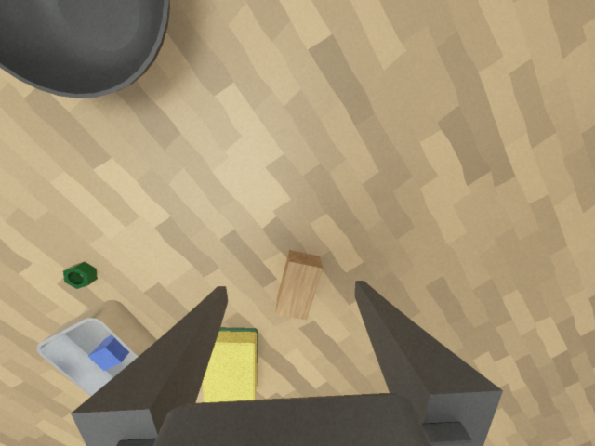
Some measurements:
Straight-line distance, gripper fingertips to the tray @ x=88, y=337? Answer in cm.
31.9 cm.
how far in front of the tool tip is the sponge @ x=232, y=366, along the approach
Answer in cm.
8.3 cm.
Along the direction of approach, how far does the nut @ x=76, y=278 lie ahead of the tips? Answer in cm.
10.4 cm.
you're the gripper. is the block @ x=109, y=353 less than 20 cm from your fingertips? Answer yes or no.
No.
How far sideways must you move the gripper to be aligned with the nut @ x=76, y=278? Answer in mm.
252 mm left.
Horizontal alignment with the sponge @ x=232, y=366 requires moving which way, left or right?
Left.
